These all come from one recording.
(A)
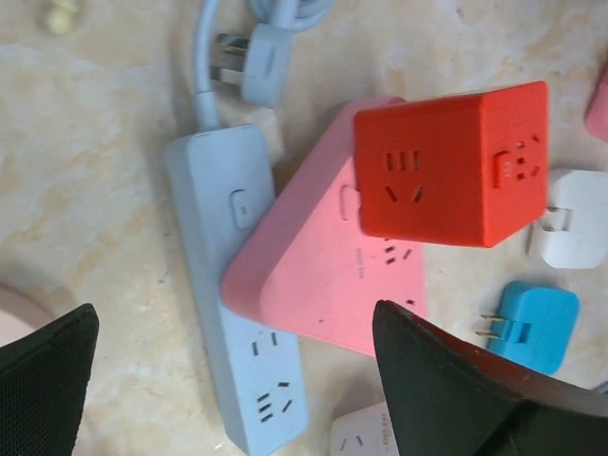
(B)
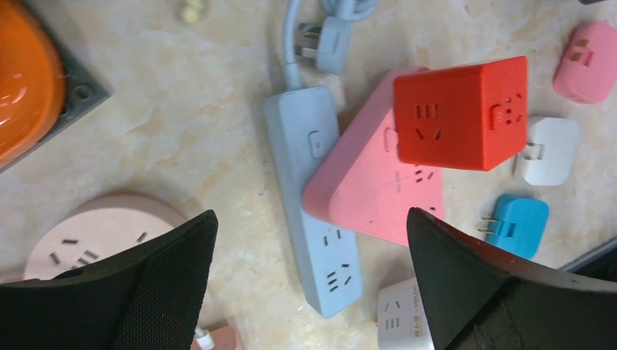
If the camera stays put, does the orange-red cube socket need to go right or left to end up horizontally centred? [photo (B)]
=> left
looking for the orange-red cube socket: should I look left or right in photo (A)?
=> right
